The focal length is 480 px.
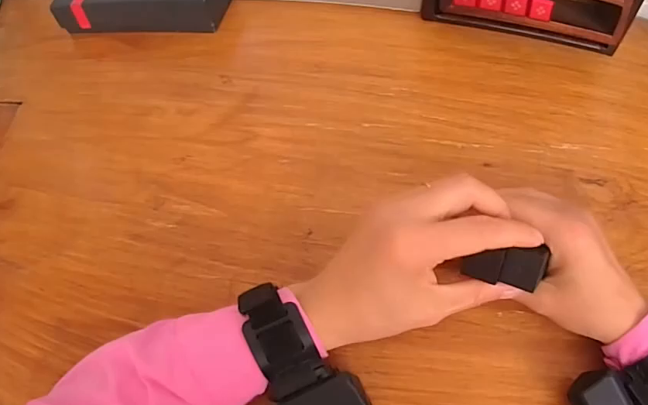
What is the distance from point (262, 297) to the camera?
26.6 centimetres

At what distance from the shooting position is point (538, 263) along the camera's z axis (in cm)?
25.9

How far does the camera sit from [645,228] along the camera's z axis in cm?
31.5

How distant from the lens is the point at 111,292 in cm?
33.4

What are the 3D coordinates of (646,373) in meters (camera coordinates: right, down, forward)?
(0.200, 0.110, 0.237)

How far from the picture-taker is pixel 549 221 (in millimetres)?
259

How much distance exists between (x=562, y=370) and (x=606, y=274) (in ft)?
0.261

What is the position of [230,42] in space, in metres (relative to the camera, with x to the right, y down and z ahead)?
(-0.091, -0.149, 0.426)

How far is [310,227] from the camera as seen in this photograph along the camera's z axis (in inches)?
13.48

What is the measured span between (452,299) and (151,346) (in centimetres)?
17.7

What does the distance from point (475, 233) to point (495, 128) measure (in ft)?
0.510

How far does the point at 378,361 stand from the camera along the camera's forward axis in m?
0.301

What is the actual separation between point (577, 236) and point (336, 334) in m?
0.154

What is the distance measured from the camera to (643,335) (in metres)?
0.239

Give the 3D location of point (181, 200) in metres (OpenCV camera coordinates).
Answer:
(-0.111, -0.002, 0.360)

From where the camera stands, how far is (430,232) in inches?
9.44
